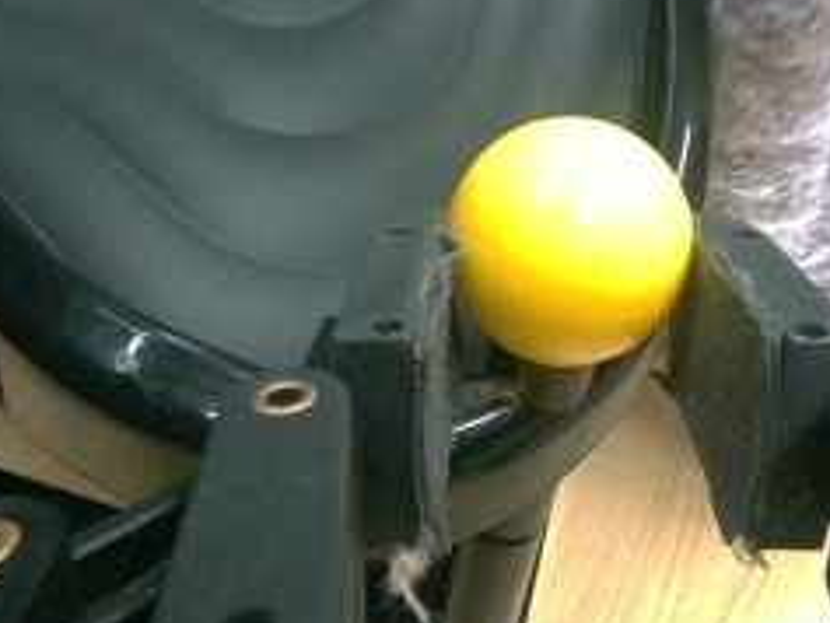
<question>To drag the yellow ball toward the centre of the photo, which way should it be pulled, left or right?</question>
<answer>Left</answer>
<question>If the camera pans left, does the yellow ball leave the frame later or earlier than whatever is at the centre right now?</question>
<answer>Earlier</answer>
